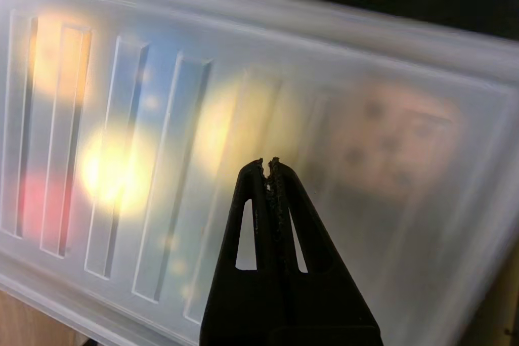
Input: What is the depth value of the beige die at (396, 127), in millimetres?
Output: 130 millimetres
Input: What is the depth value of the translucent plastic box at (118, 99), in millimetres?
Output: 159 millimetres
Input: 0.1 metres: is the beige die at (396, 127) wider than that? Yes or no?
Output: no
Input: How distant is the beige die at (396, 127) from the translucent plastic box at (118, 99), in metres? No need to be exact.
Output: 0.13 metres
